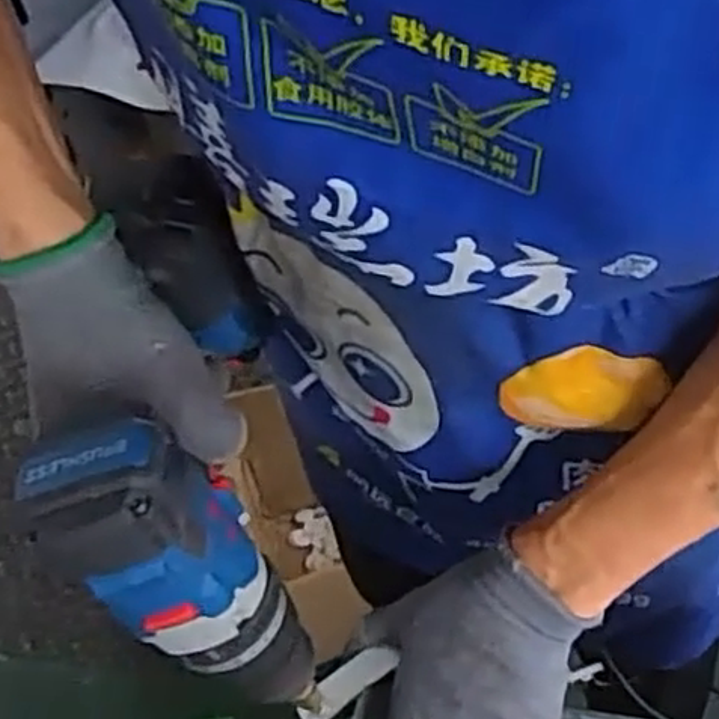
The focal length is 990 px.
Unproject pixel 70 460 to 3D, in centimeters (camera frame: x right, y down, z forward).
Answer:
(-10.2, 3.8, 37.8)

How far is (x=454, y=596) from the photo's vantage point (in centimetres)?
50.4

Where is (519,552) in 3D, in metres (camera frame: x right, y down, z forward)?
(0.080, 0.097, 0.481)

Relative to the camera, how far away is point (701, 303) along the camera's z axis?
41.8cm

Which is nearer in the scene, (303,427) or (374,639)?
(374,639)

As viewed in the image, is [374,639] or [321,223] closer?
[321,223]

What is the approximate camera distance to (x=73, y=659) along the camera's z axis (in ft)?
4.492

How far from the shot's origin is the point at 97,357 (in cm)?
42.5

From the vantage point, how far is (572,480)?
531 millimetres

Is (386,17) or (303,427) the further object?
(303,427)

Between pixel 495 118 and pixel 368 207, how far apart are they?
7.6cm

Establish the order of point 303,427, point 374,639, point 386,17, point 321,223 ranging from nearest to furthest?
point 386,17 → point 321,223 → point 374,639 → point 303,427

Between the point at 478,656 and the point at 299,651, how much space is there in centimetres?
9.1

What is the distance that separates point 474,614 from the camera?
1.619 ft

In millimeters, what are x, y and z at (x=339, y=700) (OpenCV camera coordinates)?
(-11, 186, 531)

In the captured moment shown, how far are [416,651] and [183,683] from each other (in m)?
0.887

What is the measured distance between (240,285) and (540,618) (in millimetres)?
230

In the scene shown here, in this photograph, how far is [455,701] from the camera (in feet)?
1.601

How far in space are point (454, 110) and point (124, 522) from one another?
188 mm

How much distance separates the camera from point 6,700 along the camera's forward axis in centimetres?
134.7

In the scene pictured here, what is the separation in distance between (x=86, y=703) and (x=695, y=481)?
1.125 metres

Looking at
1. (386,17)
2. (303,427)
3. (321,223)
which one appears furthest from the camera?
(303,427)

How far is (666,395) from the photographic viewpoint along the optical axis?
451 millimetres
